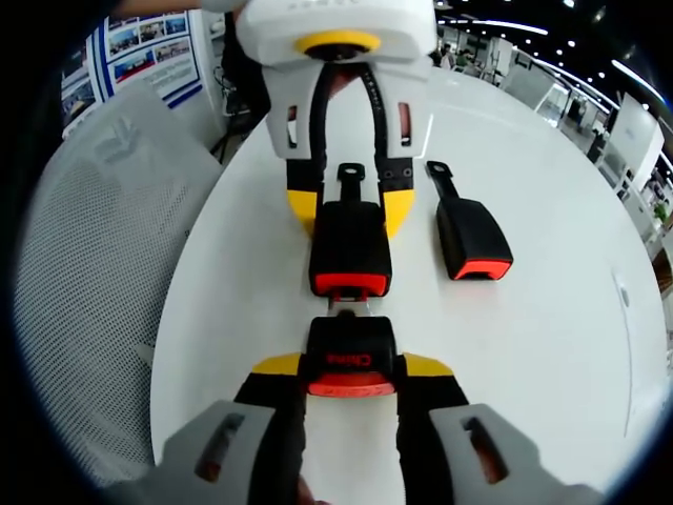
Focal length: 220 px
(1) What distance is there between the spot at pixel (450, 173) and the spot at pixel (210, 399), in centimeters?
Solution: About 31.3 cm.
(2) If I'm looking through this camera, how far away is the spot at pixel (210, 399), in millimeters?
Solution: About 111 mm.
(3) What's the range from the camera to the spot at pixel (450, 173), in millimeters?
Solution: About 224 mm.
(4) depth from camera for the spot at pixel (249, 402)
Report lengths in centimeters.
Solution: About 6.2 cm.
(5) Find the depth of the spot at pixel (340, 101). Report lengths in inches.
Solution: About 15.0 in.
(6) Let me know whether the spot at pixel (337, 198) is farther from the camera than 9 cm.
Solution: Yes.
